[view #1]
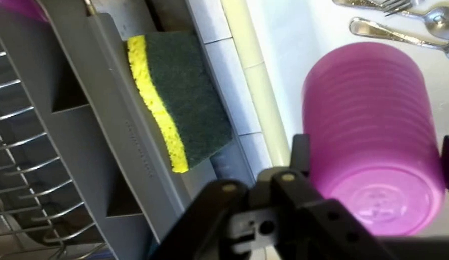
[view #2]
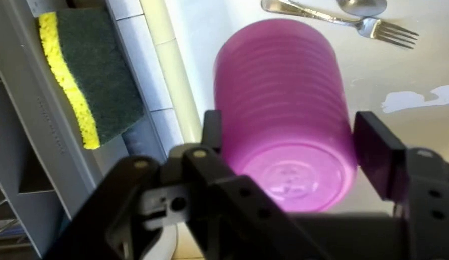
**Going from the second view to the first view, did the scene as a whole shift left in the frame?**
no

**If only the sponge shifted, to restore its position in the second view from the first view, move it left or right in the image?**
left

